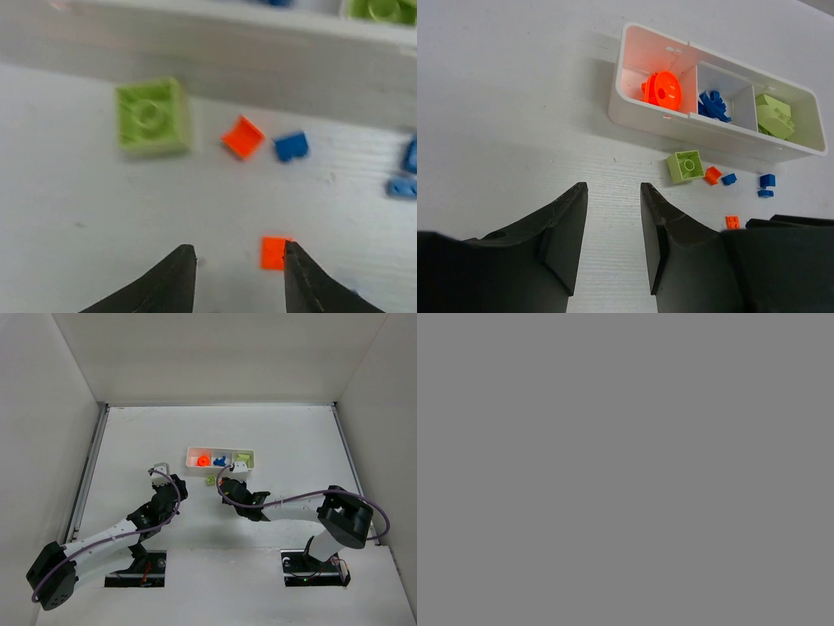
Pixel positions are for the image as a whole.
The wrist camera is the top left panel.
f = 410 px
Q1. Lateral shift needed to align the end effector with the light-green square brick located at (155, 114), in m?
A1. 0.042m to the left.

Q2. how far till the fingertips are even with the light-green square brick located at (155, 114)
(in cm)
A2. 7.7cm.

